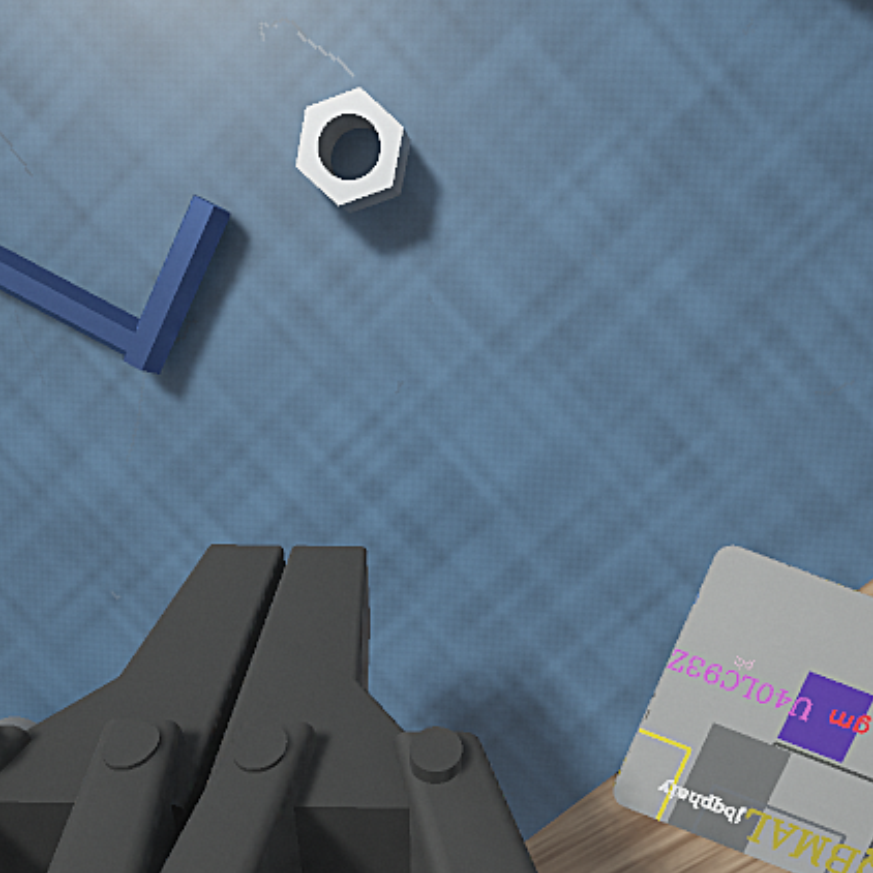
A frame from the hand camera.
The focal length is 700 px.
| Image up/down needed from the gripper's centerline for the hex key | Up |
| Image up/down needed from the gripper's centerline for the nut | Up |
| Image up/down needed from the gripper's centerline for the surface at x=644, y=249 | Up |
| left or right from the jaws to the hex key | Left |
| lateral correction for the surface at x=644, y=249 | Right |
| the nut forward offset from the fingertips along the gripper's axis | 48 millimeters |
